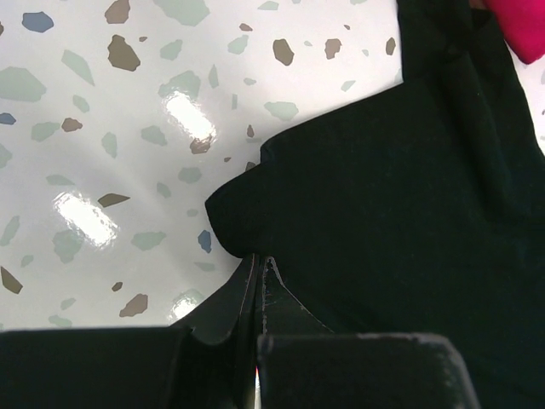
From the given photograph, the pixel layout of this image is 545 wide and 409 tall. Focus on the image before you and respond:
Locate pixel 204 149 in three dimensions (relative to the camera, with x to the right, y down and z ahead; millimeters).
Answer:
(-50, -39, 226)

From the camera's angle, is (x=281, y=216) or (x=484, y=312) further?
(x=484, y=312)

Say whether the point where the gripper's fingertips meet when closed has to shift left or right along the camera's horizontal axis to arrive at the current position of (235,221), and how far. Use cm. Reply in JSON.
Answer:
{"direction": "left", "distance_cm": 2.0}

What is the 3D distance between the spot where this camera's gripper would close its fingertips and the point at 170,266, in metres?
0.10

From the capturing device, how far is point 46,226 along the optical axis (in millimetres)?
203

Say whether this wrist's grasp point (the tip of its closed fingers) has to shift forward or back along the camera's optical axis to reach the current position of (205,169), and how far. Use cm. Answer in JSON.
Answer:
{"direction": "forward", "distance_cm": 7.8}

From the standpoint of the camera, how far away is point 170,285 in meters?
0.23

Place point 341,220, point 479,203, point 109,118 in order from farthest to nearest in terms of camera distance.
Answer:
point 479,203
point 341,220
point 109,118

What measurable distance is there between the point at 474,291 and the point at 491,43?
0.672 feet

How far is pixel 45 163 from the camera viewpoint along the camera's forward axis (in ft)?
0.66

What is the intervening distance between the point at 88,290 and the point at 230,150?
130mm

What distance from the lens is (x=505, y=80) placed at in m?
0.28

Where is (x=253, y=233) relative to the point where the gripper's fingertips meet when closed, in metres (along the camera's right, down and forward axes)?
(-0.008, -0.007, 0.074)

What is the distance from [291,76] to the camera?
0.782 ft

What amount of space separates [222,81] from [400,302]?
21.6 centimetres

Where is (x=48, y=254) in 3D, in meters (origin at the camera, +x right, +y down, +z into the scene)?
(-0.143, 0.029, 0.204)

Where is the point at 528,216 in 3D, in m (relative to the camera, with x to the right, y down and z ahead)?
(0.220, 0.008, 0.289)

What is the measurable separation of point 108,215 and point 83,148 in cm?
4.4

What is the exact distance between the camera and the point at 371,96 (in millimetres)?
255

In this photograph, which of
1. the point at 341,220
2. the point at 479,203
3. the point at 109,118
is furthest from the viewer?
the point at 479,203

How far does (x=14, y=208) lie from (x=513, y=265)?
382mm

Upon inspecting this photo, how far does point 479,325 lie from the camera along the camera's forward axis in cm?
28.6

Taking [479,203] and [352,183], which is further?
[479,203]

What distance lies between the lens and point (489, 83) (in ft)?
0.90

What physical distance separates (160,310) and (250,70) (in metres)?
0.18

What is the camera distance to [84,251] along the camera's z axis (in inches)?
8.25

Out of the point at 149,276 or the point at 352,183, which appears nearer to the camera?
the point at 149,276
